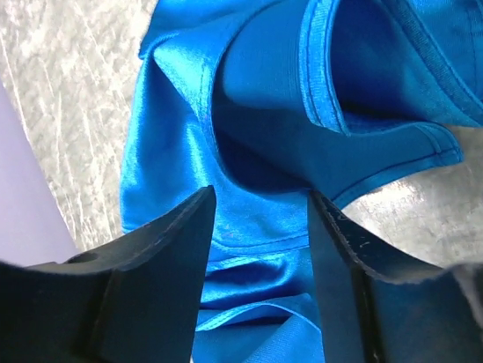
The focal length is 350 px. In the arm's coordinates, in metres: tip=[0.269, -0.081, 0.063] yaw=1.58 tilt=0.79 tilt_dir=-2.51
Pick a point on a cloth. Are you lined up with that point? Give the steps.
Cloth: at (307, 65)
Going straight down, the gripper lands at: (260, 194)
Offset right in the image ≈ 0.040 m
Offset up in the image ≈ 0.056 m
Image right, in the arm's axes = (cos(yaw), sin(yaw)) = (cos(1.58), sin(1.58)) = (-0.009, 1.000)
Image up, in the arm's axes = (-sin(yaw), cos(yaw)) = (-1.000, -0.009)
Move = offset right × image right + offset up × image up = 0.040 × (-0.009, 1.000) + 0.056 × (-1.000, -0.009) = (-0.056, 0.039) m
Target = tip + move = (0.269, -0.081) + (-0.056, 0.039) = (0.213, -0.042) m
Distance to move = √((-0.056)² + 0.039²) = 0.068 m
Lined up (within 0.02 m)? 0.068 ≥ 0.02, so no
